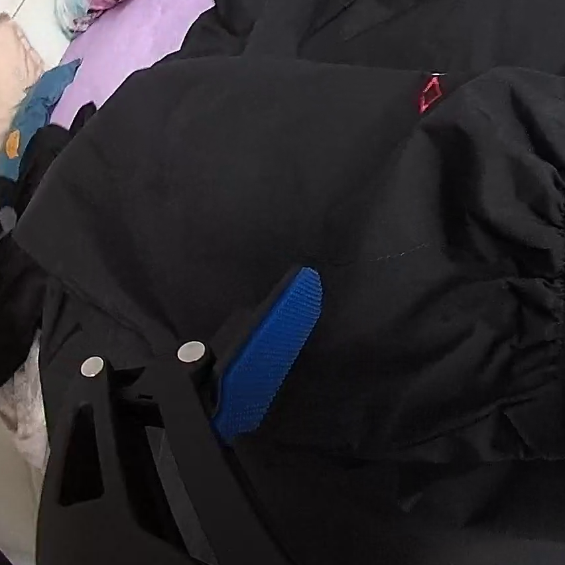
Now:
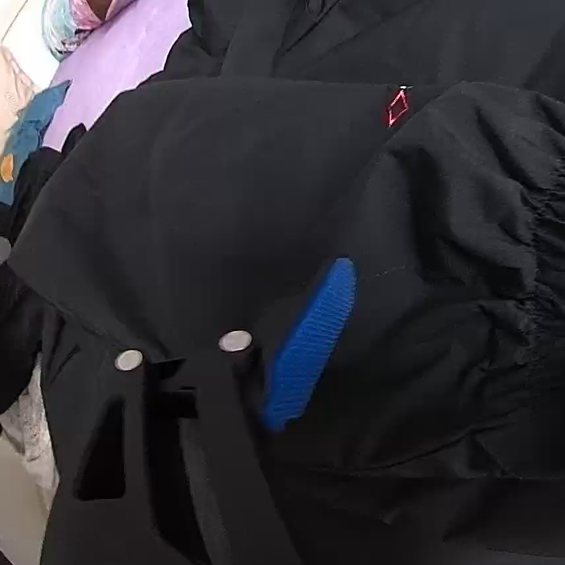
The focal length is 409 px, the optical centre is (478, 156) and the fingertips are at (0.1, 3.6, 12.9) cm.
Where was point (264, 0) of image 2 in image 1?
out of view
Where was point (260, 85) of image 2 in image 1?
[285, 67]
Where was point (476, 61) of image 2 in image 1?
[509, 50]
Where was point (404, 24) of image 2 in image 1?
[437, 10]
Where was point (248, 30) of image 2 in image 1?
[274, 11]
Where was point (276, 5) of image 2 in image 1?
out of view
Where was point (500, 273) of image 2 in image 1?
[529, 254]
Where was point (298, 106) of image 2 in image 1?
[329, 86]
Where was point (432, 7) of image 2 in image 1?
out of view
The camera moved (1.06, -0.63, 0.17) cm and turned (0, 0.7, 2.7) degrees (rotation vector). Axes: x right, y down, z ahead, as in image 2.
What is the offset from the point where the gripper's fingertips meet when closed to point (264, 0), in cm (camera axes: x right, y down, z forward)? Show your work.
In image 1: out of view, so can't triangulate
Estimated depth ≈ 26.0 cm
Right of the camera ≈ -16.0 cm
Down from the camera ≈ -11.6 cm
From the fingertips = (right, down, depth) − fingertips = (-16.0, -11.6, 26.0) − (0.1, 3.6, 12.9) = (-16.1, -15.2, 13.1) cm
Is that point where the fingertips would close? no
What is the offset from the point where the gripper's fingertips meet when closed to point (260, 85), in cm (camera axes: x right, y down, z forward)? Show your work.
In image 1: (285, 67)
Lens distortion: too large to triangulate
Estimated depth ≈ 19.9 cm
Right of the camera ≈ -11.9 cm
Down from the camera ≈ -3.9 cm
From the fingertips = (right, down, depth) − fingertips = (-11.9, -3.9, 19.9) − (0.1, 3.6, 12.9) = (-12.0, -7.5, 7.0) cm
Is that point where the fingertips would close? no
